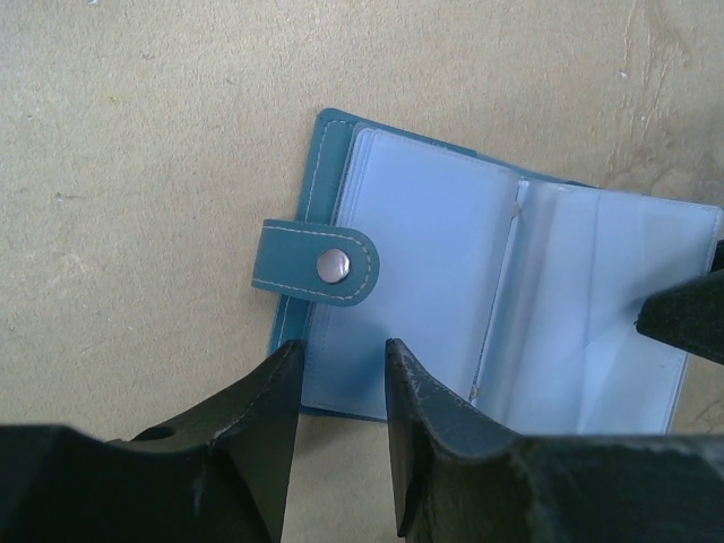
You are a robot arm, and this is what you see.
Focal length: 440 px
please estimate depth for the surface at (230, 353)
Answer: About 14.9 cm.
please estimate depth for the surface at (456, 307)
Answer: About 15.6 cm.
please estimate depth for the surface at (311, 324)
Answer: About 14.6 cm.
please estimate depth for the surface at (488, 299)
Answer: About 15.9 cm.
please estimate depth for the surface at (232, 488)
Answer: About 6.6 cm.
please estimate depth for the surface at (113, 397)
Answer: About 14.1 cm.
